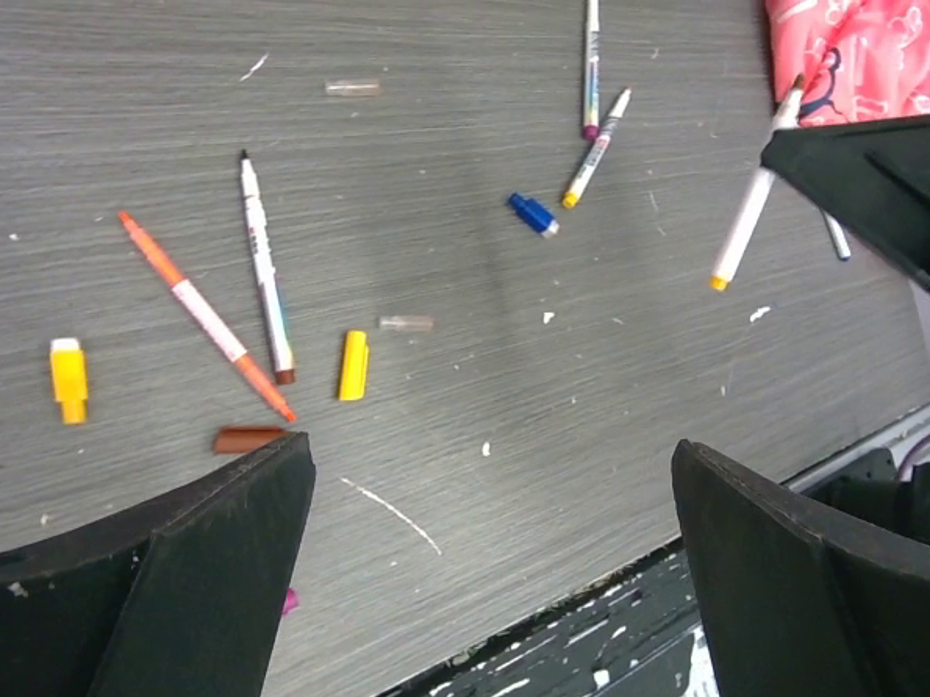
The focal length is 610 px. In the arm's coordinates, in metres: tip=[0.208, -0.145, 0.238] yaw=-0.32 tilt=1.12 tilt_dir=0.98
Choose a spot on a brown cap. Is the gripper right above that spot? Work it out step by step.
Brown cap: pixel (235, 438)
Spot straight below the gripper: (297, 464)
Error right in the image ~ -0.035 m
Error up in the image ~ 0.013 m
Image right, in the arm's axes = (cos(yaw), sin(yaw)) = (cos(-0.32), sin(-0.32)) = (0.949, -0.315)
Image up, in the arm's axes = (-sin(yaw), cos(yaw)) = (0.315, 0.949)
Move = error right * image right + error up * image up = -0.035 * (0.949, -0.315) + 0.013 * (0.315, 0.949) = (-0.029, 0.023) m
Target = tip + move = (0.208, -0.145) + (-0.029, 0.023) = (0.179, -0.122) m
Length of the move = sqrt((-0.029)**2 + 0.023**2) = 0.037 m
Lined up (within 0.02 m)? 0.037 >= 0.02, so no
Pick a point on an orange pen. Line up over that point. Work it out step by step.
Orange pen: pixel (182, 288)
Spot straight below the gripper: (297, 464)
Error right in the image ~ -0.068 m
Error up in the image ~ 0.089 m
Image right, in the arm's axes = (cos(yaw), sin(yaw)) = (cos(-0.32), sin(-0.32)) = (0.949, -0.315)
Image up, in the arm's axes = (-sin(yaw), cos(yaw)) = (0.315, 0.949)
Move = error right * image right + error up * image up = -0.068 * (0.949, -0.315) + 0.089 * (0.315, 0.949) = (-0.036, 0.106) m
Target = tip + move = (0.208, -0.145) + (-0.036, 0.106) = (0.172, -0.039) m
Length of the move = sqrt((-0.036)**2 + 0.106**2) = 0.112 m
Already lined up (within 0.02 m)? 0.112 >= 0.02, so no
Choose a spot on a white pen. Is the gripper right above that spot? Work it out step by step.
White pen: pixel (786, 116)
Spot straight below the gripper: (297, 464)
Error right in the image ~ 0.135 m
Error up in the image ~ 0.136 m
Image right, in the arm's axes = (cos(yaw), sin(yaw)) = (cos(-0.32), sin(-0.32)) = (0.949, -0.315)
Image up, in the arm's axes = (-sin(yaw), cos(yaw)) = (0.315, 0.949)
Move = error right * image right + error up * image up = 0.135 * (0.949, -0.315) + 0.136 * (0.315, 0.949) = (0.171, 0.087) m
Target = tip + move = (0.208, -0.145) + (0.171, 0.087) = (0.379, -0.058) m
Length of the move = sqrt(0.171**2 + 0.087**2) = 0.192 m
Lined up (within 0.02 m)? 0.192 >= 0.02, so no
